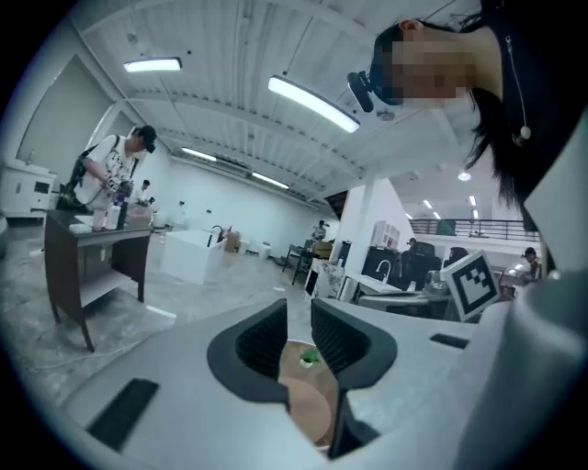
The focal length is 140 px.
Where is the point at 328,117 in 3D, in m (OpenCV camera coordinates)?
(0.391, -1.350, 1.341)

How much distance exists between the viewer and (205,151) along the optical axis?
3.20 m

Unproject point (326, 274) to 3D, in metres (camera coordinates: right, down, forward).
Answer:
(0.504, 0.694, 2.142)

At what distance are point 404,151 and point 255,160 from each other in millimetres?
3418

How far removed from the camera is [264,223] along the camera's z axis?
4590 millimetres

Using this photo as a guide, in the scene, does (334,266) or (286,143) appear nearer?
(334,266)

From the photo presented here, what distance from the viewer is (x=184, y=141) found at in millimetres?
2757

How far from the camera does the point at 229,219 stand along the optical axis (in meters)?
4.22

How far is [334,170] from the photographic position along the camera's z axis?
306.0cm

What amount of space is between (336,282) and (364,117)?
8.282 feet

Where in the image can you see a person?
(110, 174)

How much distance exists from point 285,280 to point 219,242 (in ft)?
5.55

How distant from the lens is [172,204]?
11.875ft

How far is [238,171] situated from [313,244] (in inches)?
129.53

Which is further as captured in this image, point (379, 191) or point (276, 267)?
point (276, 267)

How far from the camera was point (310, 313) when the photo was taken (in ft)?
6.16

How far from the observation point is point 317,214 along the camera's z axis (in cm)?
524.0

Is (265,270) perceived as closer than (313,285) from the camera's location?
No
